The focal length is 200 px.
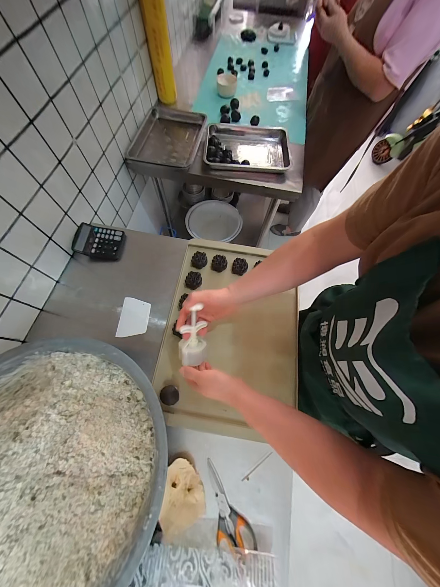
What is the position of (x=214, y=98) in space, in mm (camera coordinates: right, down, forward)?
(-23, -833, 853)

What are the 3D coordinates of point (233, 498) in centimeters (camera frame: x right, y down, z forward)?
(3.1, 46.9, 45.5)

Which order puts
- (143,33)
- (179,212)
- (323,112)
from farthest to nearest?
(179,212), (143,33), (323,112)

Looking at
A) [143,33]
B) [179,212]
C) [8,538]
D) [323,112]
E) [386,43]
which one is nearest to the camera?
[8,538]

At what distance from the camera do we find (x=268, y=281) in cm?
44.0

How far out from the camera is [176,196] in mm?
1355

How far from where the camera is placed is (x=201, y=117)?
0.838 metres

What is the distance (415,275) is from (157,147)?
0.997 m

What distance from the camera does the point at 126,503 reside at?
15.92 inches

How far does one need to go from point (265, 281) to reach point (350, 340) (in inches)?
7.89

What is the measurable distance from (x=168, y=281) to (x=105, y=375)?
34.1 centimetres

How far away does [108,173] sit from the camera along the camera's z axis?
0.776 meters

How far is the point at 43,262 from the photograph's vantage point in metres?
0.645

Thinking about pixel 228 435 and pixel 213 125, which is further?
pixel 213 125

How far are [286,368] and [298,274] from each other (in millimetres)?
292

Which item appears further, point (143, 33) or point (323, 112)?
point (143, 33)

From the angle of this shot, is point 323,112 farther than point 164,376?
Yes

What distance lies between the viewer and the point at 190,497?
1.466ft

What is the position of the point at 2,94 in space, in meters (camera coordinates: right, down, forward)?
(-0.474, -0.434, 0.435)

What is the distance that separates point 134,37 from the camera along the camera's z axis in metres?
0.821

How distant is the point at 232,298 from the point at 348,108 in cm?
87.8

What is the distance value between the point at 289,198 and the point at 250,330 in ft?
2.023

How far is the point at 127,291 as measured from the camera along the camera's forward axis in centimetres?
67.7
